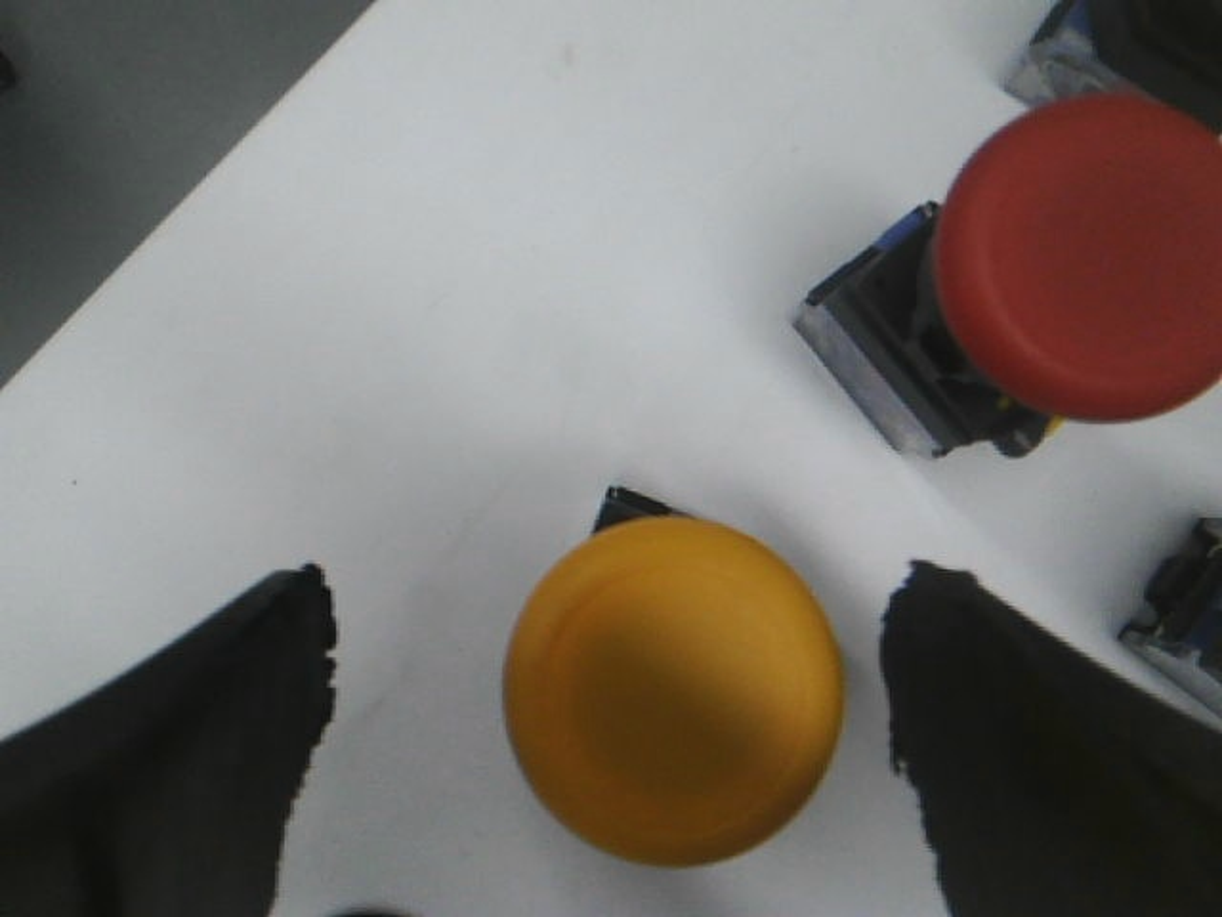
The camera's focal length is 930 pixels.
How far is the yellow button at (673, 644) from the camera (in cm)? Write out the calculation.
Physical size ≈ 3.8 cm
Edges: (673, 518), (673, 864)
Size in the image = 864 - 518 = 346 px
Depth = focal length × physical size / size in the image = 930 × 3.8 / 346 = 10.2 cm
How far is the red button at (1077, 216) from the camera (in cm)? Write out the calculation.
Physical size ≈ 3.7 cm
Edges: (1077, 98), (1077, 417)
Size in the image = 417 - 98 = 319 px
Depth = focal length × physical size / size in the image = 930 × 3.7 / 319 = 10.8 cm
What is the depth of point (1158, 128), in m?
0.109
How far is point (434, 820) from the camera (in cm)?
17.6
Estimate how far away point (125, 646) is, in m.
0.177
